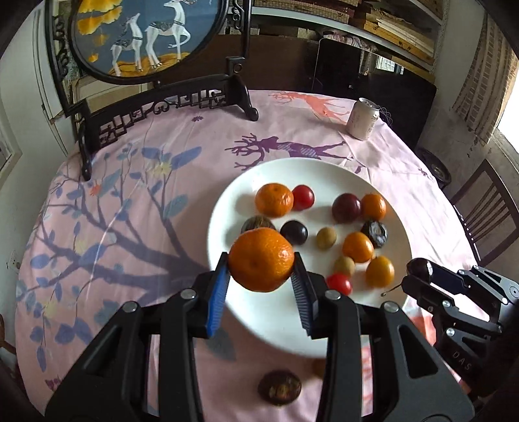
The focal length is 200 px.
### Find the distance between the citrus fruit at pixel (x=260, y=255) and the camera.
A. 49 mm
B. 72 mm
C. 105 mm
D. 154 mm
C.

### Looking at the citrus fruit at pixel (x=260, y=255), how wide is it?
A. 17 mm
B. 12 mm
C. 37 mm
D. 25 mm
C.

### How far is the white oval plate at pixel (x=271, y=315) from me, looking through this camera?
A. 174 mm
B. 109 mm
A.

